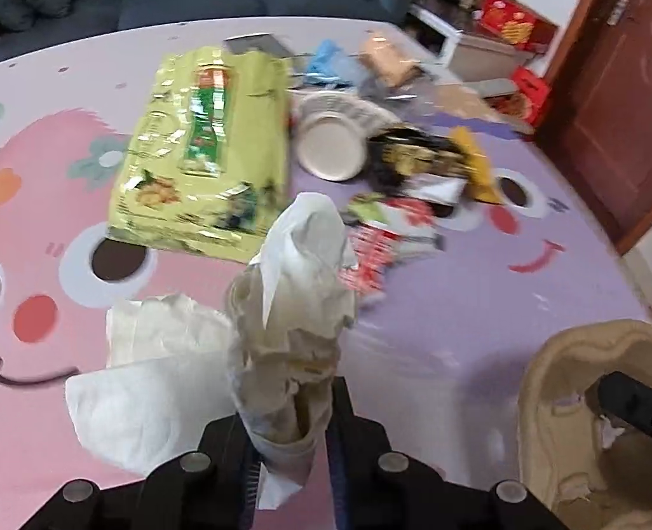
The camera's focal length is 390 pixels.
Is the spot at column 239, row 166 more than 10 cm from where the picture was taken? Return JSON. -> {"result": true}
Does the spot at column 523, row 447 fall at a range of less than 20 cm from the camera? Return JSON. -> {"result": true}
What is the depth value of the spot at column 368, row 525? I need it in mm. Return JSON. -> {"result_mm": 63}
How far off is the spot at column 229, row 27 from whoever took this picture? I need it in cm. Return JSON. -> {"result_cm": 46.6}
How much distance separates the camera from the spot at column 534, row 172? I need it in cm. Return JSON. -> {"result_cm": 38.2}
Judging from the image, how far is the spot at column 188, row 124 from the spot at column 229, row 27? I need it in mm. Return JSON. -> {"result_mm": 339}
